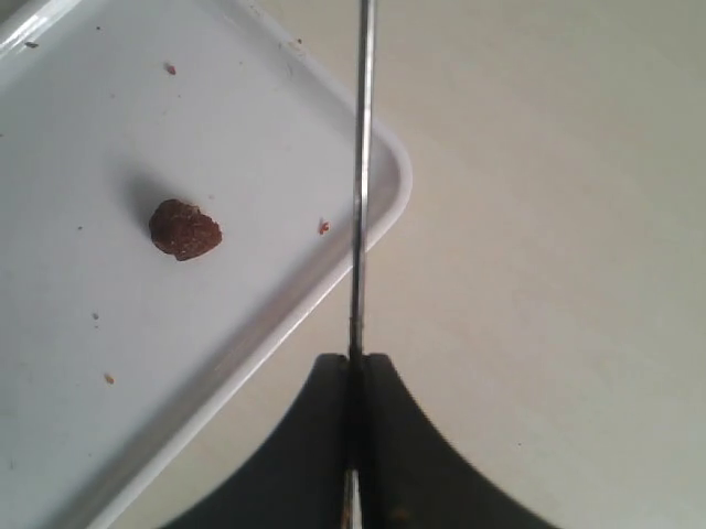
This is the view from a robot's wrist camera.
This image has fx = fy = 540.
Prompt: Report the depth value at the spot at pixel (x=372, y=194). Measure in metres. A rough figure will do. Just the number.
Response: 0.27

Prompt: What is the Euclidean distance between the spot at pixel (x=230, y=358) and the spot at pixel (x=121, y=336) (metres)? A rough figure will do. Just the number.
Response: 0.05

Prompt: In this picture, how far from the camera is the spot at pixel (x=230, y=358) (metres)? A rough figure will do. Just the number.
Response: 0.25

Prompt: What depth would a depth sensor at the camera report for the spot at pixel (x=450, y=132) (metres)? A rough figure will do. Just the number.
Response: 0.28

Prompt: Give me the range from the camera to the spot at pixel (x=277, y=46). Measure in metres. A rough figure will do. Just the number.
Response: 0.27

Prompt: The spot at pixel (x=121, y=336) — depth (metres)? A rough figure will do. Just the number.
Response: 0.25

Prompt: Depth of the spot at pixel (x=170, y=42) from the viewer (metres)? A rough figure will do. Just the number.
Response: 0.27

